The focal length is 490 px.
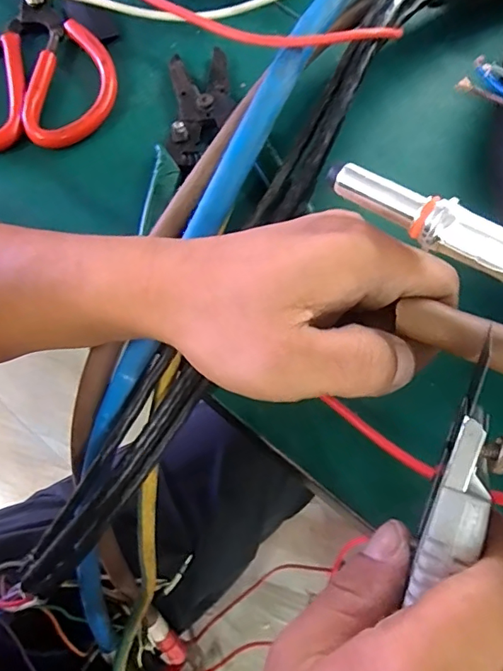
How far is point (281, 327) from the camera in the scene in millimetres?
160

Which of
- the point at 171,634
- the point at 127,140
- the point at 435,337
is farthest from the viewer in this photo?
the point at 171,634

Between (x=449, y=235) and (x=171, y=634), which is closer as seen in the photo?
(x=449, y=235)

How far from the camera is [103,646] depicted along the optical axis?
1.299ft

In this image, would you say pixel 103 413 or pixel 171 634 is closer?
pixel 103 413

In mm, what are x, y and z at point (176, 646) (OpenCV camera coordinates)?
(-70, 278, 449)

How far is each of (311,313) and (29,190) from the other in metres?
0.222

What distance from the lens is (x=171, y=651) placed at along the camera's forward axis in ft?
1.474

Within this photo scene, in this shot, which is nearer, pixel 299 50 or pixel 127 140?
pixel 299 50

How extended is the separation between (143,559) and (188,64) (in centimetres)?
32.0

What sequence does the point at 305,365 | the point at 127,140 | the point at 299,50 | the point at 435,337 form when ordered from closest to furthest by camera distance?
the point at 305,365, the point at 435,337, the point at 299,50, the point at 127,140

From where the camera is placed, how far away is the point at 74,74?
1.056 ft

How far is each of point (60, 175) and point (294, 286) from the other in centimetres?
20.8

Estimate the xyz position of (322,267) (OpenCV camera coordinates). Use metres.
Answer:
(0.023, -0.023, 0.166)

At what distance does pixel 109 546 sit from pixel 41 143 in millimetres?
279

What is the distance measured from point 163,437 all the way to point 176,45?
26.4cm

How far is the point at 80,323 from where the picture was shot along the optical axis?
206 mm

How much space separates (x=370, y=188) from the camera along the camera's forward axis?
6.80 inches

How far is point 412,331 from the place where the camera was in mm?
182

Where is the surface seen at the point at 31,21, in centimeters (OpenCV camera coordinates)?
(-15.6, -22.2, 32.5)

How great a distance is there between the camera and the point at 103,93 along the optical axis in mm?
300

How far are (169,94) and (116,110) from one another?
0.121 ft

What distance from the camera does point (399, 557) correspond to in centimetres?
17.0
